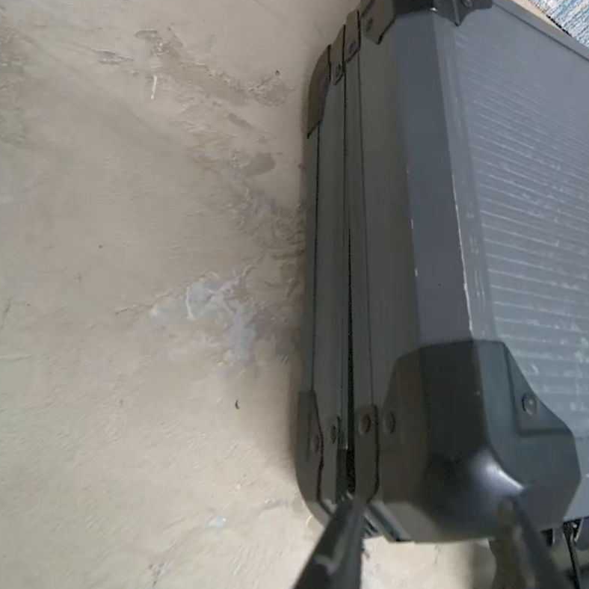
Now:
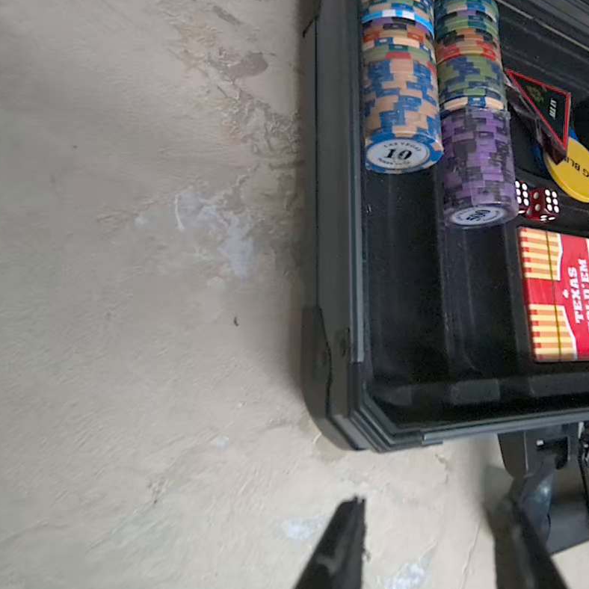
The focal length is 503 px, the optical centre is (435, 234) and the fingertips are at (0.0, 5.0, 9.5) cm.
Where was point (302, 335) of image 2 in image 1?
[297, 417]
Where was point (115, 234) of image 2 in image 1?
[131, 325]
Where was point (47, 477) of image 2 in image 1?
[57, 558]
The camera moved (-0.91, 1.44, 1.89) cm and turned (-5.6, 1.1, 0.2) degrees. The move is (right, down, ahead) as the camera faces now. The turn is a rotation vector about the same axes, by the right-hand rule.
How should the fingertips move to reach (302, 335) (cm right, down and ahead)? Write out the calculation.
Match in image 1: (297, 417)
Lens distortion: small, but non-square pixels can throw off triangulation
Depth ≈ 19.8 cm
Right of the camera ≈ -5.3 cm
Down from the camera ≈ 3.7 cm
Offset = (right, down, depth) - fingertips = (-5.3, 3.7, 19.8) - (0.0, 5.0, 9.5) = (-5.3, -1.3, 10.3) cm
Between the fingers? no
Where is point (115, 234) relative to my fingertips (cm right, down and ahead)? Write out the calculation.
Match in image 1: (131, 325)
Lens distortion: small, but non-square pixels can throw off triangulation
Depth ≈ 17.5 cm
Right of the camera = (x - centre x) * depth / focal length = (115 - 435) * 17.5 / 503 = -11.1 cm
Down from the camera = (y - centre y) * depth / focal length = (234 - 234) * 17.5 / 503 = 0.0 cm
Offset = (right, down, depth) - fingertips = (-11.1, 0.0, 17.5) - (0.0, 5.0, 9.5) = (-11.1, -5.0, 8.0) cm
Between the fingers? no
